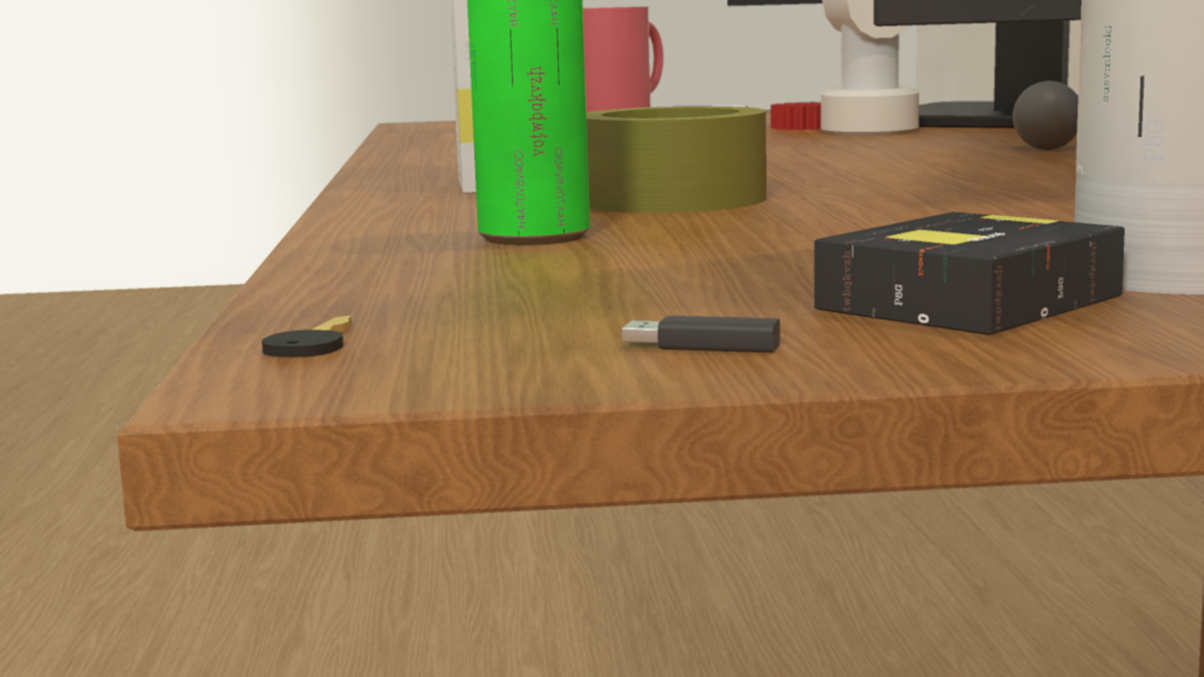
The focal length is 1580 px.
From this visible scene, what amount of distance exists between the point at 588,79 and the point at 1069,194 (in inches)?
26.07

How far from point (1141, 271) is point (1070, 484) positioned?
253.0cm

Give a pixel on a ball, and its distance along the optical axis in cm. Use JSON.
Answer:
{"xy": [1047, 115], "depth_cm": 105.5}

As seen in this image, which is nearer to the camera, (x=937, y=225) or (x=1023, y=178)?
(x=937, y=225)

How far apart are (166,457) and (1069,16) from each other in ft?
1.458

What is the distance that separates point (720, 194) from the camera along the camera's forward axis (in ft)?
2.706

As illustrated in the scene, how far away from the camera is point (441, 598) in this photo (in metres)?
2.508

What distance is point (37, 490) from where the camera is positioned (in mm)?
3147

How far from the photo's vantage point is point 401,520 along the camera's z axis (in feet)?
9.499

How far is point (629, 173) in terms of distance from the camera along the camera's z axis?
32.40 inches

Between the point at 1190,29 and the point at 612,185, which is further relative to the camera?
the point at 612,185

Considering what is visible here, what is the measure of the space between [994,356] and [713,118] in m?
0.364

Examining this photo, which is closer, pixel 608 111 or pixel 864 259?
pixel 864 259

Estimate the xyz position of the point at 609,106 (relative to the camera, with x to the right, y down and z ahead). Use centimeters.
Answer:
(0.6, -21.1, 143.2)

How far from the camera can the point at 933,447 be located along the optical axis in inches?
17.51

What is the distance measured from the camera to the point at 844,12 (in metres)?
1.215

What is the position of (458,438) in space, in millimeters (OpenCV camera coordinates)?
(-39, 28, 433)

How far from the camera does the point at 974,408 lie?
443 mm
